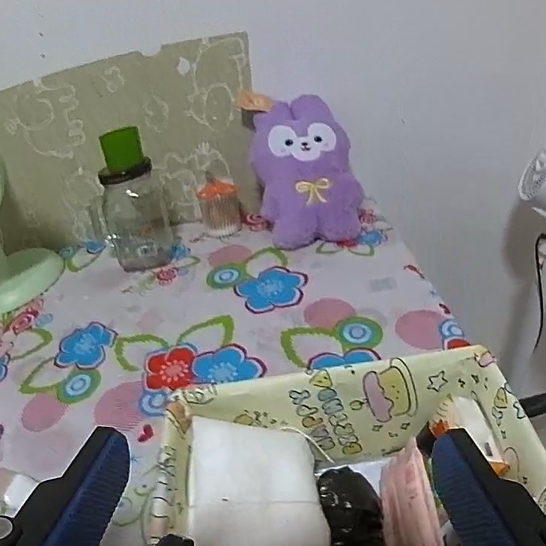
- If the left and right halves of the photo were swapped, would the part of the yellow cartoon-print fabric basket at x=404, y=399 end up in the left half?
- Yes.
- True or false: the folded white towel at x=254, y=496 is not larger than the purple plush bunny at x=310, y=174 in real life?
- True.
